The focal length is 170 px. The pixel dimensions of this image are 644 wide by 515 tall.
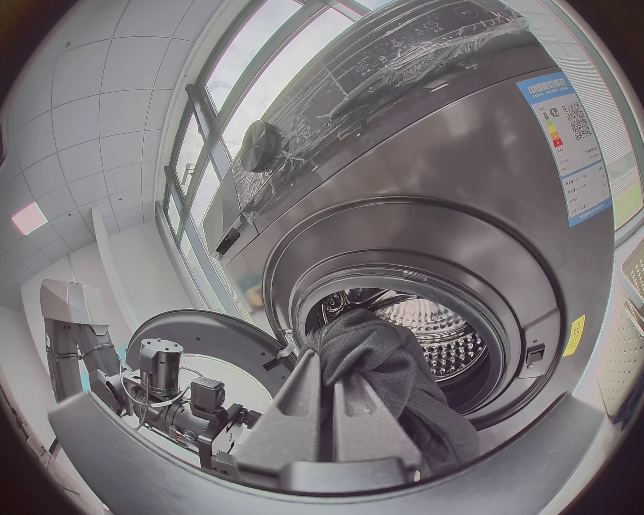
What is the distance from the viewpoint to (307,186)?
170 mm

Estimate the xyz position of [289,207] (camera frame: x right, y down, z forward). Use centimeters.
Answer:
(-3.7, -5.7, 19.3)

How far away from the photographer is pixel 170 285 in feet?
10.12

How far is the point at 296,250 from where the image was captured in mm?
226

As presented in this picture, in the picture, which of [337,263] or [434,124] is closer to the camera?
[434,124]

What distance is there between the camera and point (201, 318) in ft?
0.94

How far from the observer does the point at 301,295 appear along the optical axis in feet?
0.85

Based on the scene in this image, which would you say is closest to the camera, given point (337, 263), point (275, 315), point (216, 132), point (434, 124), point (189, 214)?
point (434, 124)

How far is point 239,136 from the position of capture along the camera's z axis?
4.020 feet

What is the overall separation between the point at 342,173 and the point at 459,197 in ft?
0.32

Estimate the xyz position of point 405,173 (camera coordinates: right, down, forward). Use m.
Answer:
(0.065, -0.065, 0.120)

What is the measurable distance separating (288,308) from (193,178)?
235.7 centimetres

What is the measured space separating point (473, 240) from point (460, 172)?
55 millimetres

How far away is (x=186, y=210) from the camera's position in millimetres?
2258

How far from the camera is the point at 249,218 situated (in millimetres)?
236

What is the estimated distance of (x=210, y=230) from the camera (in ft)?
1.09

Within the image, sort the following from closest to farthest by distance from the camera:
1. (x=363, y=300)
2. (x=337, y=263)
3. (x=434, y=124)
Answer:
(x=434, y=124) < (x=337, y=263) < (x=363, y=300)

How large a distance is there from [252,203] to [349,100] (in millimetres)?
166

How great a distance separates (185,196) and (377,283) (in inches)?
116.03

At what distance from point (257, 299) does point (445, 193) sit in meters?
0.35

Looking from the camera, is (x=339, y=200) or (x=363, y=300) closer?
(x=339, y=200)

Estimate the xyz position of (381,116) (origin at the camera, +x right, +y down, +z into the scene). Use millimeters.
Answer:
(45, -109, 108)

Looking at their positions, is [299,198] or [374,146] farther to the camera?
[299,198]
